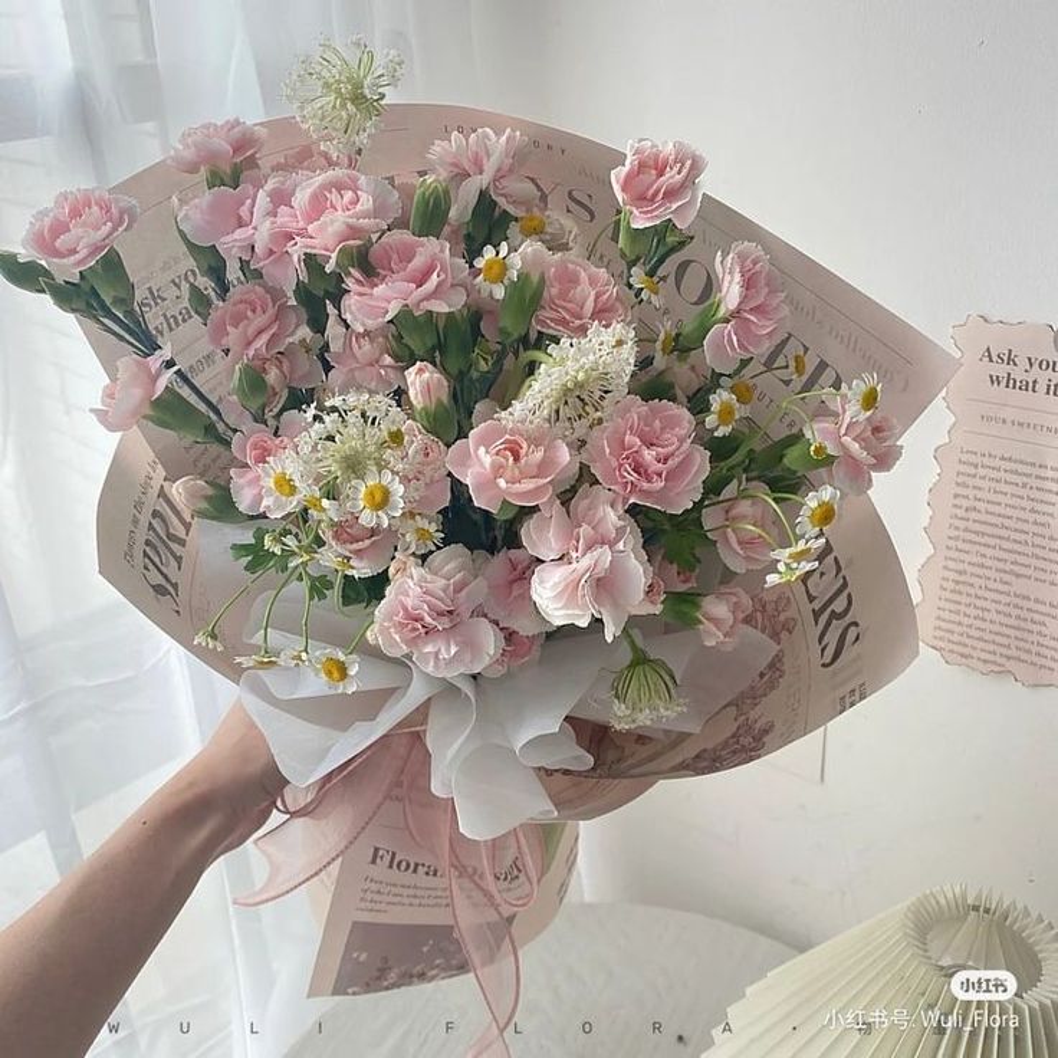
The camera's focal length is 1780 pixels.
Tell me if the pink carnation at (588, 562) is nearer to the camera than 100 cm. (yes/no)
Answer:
Yes.
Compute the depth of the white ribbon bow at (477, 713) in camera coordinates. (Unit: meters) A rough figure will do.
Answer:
The depth is 0.84 m.
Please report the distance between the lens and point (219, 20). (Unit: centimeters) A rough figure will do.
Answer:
The camera is 105 cm from point (219, 20).
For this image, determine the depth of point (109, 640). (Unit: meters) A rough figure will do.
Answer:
Depth: 1.09 m.
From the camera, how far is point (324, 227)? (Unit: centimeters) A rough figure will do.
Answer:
Looks like 77 cm.
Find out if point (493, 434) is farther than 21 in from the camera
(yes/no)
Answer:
Yes.
